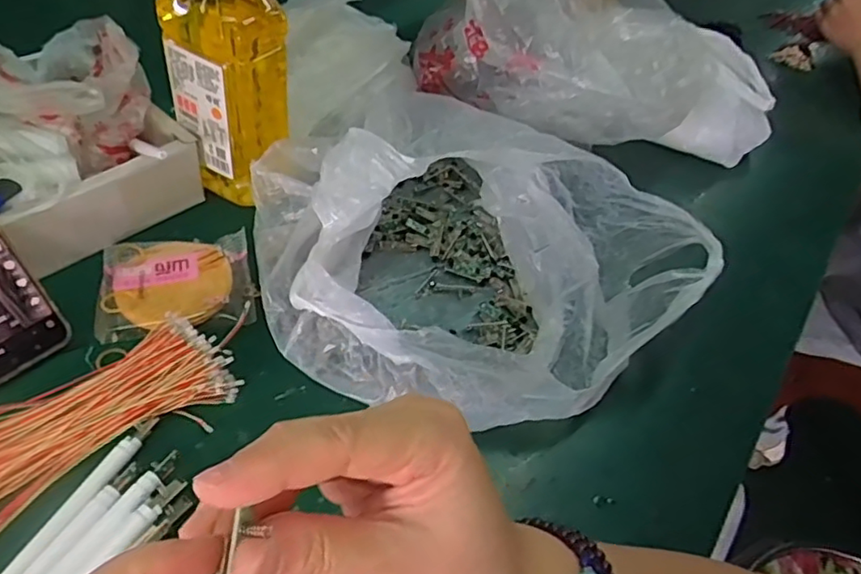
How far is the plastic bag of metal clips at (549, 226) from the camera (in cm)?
46.4
